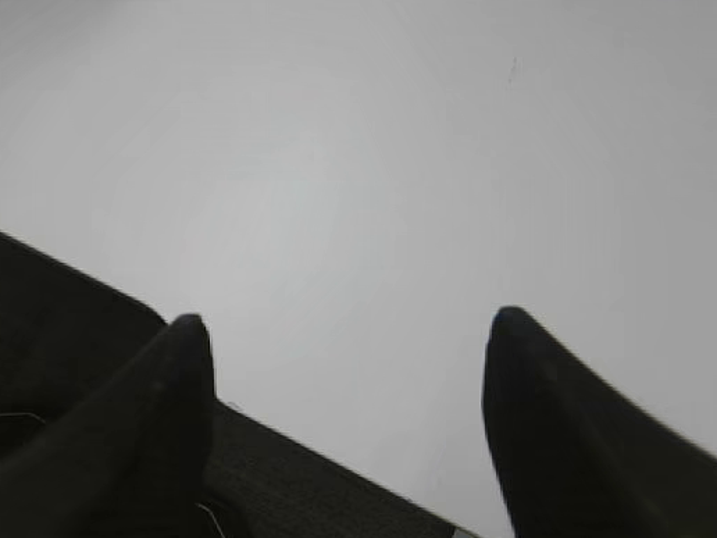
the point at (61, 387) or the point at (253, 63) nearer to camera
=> point at (253, 63)
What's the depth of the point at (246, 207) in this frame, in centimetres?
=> 34.4
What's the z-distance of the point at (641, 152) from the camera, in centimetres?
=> 36.1
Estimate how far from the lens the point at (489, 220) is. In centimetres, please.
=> 34.6
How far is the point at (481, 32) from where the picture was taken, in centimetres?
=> 38.2
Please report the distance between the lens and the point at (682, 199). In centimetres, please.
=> 35.3
